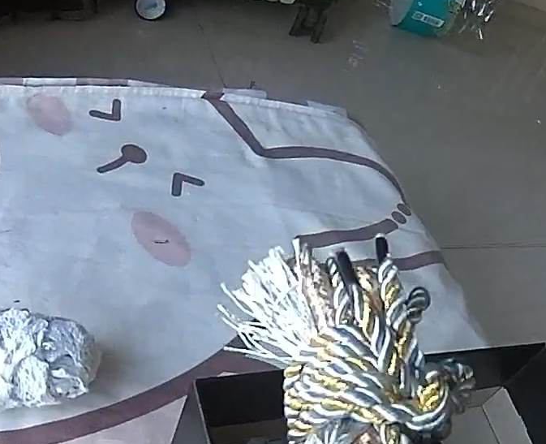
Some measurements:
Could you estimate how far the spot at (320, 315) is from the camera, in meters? 0.149 m
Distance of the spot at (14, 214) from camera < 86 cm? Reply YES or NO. YES
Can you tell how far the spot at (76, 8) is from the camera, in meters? 0.827 m
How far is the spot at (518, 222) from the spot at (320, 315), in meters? 0.752 m
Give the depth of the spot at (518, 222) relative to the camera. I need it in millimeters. 819 mm
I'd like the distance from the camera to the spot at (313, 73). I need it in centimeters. 93.3 cm
